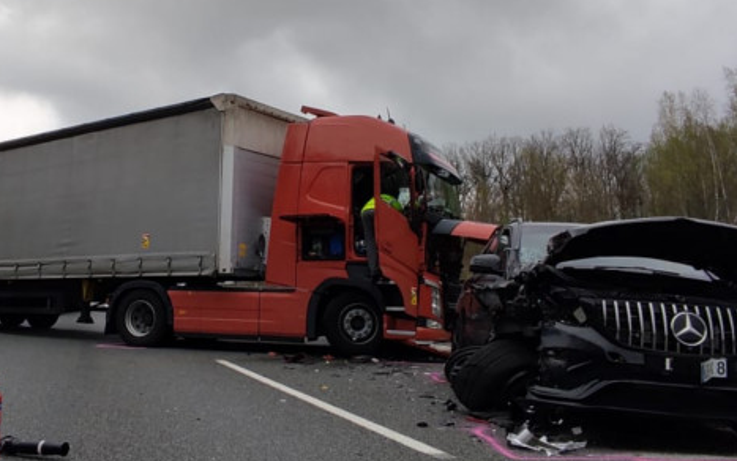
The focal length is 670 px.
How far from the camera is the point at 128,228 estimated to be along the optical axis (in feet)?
39.2

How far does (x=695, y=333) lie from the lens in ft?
15.7

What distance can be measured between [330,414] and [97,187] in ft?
27.3

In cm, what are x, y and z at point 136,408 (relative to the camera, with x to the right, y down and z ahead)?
(-216, 164, 632)

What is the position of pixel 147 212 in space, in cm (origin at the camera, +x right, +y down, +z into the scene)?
(-386, -33, 1163)

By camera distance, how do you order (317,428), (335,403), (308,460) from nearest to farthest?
(308,460)
(317,428)
(335,403)

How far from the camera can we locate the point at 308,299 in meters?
10.3

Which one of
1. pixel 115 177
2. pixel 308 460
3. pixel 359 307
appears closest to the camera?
pixel 308 460

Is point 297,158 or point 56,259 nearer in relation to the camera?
point 297,158

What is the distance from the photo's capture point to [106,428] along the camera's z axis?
5455 mm

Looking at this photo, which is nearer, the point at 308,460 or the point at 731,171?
the point at 308,460

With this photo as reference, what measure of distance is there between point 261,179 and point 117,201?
2894 mm

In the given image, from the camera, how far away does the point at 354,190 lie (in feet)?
32.9

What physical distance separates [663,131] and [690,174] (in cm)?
427

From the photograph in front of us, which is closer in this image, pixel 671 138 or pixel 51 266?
pixel 51 266

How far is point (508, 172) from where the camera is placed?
4461 cm

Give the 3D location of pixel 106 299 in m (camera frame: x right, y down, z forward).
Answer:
(-5.11, 1.32, 13.07)

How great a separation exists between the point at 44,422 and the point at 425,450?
3209mm

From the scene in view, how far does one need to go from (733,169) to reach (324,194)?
33672 mm

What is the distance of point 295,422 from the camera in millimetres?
5749

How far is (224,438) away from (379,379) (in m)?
3.28

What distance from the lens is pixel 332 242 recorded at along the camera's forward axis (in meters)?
10.2

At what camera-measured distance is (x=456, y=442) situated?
5059 mm
